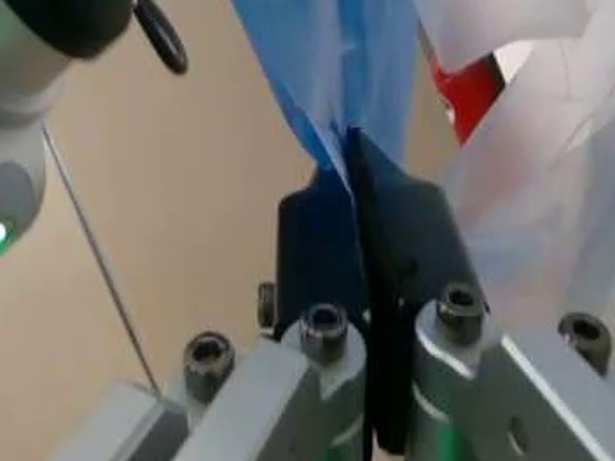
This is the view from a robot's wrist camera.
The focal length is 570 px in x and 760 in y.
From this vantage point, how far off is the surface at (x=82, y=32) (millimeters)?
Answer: approximately 165 millimeters
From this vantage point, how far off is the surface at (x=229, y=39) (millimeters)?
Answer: approximately 1685 millimeters
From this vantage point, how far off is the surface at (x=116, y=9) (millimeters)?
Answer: approximately 171 millimeters
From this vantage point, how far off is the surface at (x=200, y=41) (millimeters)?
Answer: approximately 1699 millimeters
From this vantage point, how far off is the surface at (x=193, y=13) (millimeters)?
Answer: approximately 1715 millimeters
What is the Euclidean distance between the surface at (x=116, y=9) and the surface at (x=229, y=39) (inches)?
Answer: approximately 61.8 inches
